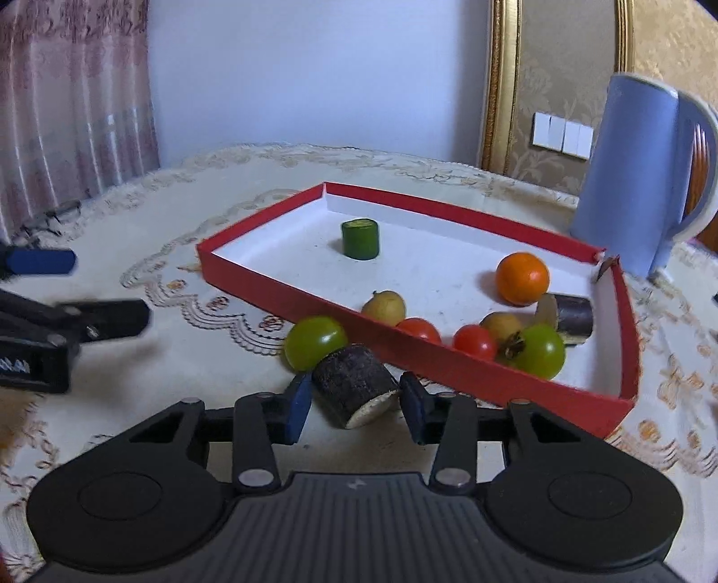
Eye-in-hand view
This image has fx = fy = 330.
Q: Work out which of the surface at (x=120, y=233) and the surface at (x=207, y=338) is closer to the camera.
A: The surface at (x=207, y=338).
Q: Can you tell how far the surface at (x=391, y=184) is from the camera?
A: 18.5 inches.
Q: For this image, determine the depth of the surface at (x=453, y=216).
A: 12.5 inches.
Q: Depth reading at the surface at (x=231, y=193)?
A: 17.8 inches.
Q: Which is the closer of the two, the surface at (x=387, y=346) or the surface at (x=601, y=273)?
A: The surface at (x=387, y=346).
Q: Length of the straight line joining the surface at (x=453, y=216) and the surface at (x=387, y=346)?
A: 7.5 inches.
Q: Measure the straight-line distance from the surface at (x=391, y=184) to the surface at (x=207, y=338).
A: 14.1 inches.
